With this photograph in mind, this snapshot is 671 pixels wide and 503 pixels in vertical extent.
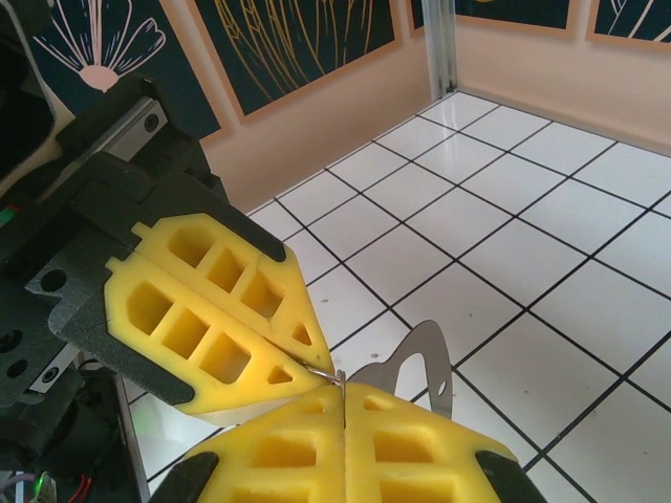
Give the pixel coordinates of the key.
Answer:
[425, 339]

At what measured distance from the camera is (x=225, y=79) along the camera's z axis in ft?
2.035

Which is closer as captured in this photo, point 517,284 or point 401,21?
point 517,284

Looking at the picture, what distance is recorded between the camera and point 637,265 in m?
0.422

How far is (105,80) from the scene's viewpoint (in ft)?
1.773

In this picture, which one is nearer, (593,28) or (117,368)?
(117,368)

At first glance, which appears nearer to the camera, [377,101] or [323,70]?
[323,70]

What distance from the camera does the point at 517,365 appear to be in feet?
1.258

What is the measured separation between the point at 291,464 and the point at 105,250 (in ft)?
0.237

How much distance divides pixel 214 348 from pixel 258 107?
0.626 m

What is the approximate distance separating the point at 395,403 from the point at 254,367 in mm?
43

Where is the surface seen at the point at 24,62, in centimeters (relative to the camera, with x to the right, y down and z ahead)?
(-6.4, -4.0, 8.4)

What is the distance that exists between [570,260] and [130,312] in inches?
18.21

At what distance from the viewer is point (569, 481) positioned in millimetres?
311

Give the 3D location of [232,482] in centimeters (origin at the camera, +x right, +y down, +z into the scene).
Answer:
(-1.5, 3.2, 5.8)

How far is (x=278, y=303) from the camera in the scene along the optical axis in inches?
4.82

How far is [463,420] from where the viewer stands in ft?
1.187

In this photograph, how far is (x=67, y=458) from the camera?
38.0 cm
